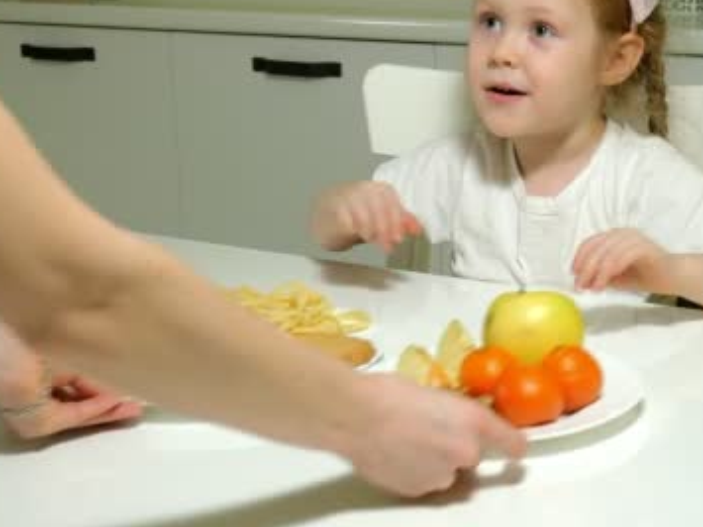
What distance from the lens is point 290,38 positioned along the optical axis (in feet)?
10.5

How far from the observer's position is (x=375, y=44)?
3.09 metres

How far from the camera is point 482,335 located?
4.69 ft

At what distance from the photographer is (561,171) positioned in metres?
1.88

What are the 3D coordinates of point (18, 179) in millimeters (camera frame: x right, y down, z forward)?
(-163, -41, 766)

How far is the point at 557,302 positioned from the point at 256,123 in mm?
2043

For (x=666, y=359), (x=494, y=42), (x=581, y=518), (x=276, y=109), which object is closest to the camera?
(x=581, y=518)

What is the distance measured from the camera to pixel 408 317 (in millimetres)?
1528

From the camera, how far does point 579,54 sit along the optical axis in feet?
5.94

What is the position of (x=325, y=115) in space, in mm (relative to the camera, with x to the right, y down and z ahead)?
(-53, -306, 3188)

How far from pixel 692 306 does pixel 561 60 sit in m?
0.35

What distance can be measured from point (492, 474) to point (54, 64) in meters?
2.69

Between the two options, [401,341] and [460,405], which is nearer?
[460,405]

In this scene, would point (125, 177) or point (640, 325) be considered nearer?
point (640, 325)

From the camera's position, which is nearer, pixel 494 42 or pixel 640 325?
pixel 640 325

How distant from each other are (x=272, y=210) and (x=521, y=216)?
4.98 ft

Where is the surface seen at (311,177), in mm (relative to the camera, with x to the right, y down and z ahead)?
(-83, -182, 3251)

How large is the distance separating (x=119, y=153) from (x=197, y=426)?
7.87ft

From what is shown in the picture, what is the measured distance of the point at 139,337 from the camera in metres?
0.87

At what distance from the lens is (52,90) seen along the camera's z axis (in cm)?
365

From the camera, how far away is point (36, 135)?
371cm

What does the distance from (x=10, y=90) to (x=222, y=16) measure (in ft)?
2.37

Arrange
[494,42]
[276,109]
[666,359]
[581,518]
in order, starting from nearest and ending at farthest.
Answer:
1. [581,518]
2. [666,359]
3. [494,42]
4. [276,109]
